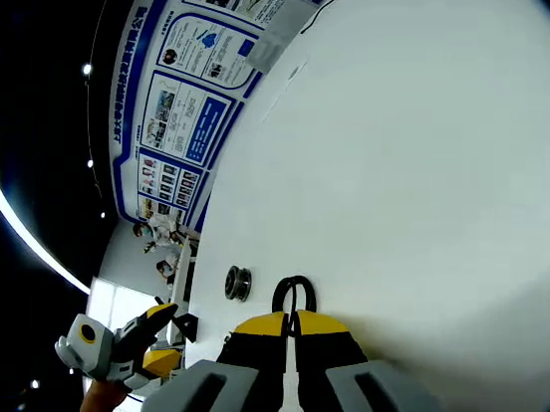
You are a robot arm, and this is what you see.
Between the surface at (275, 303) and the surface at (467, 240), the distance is 14 cm.
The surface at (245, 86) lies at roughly 199 cm from the camera.
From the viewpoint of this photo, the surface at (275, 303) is 16 cm away.
